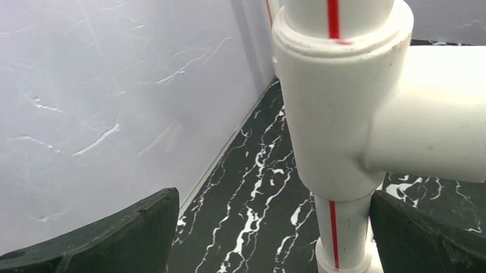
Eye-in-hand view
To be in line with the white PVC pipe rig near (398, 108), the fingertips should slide 4.3 centimeters to the right.
